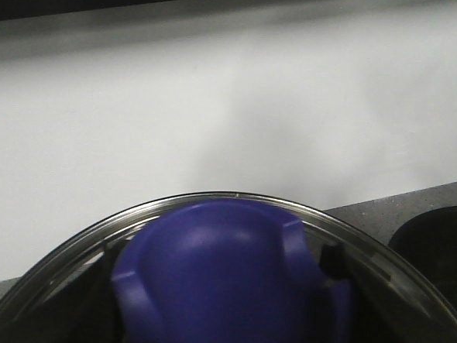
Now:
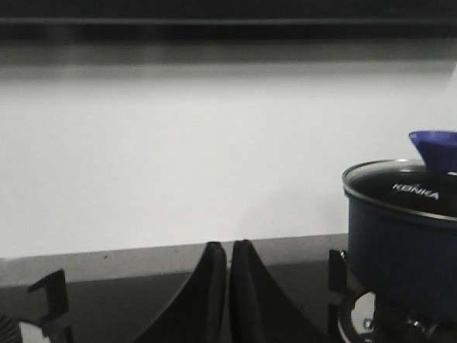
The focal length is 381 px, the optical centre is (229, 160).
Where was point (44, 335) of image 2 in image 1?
out of view
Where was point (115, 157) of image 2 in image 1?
[54, 165]
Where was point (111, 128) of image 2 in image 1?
[39, 130]
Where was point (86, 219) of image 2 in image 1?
[36, 236]
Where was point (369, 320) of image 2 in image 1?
out of view
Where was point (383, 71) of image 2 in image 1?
[421, 7]
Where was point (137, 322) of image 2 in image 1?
out of view
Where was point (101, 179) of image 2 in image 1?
[42, 192]
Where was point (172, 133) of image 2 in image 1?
[129, 126]
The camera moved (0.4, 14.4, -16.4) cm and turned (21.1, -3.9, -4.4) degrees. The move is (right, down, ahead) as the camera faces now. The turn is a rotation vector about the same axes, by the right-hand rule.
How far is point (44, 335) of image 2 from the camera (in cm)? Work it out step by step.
Same point in image 1: out of view, so can't triangulate
Depth ≈ 37.9 cm
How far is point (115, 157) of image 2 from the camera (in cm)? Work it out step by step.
Same point in image 1: (54, 165)
Lens distortion: small
Without the rotation = (54, 165) rotated by (-21.1, 3.9, 4.4) degrees = (69, 297)
Parallax in y = 297 - 157 = 140 px
Pixels from centre = 297 - 160 = 137 px
Depth = (focal length · move down - pixels from centre · move ahead) / parallax = (381 · 14.4 - 137 · (-16.4)) / 140 = (5486.4 - (-2246.8)) / 140 = 7733.2 / 140 = 55.2 cm
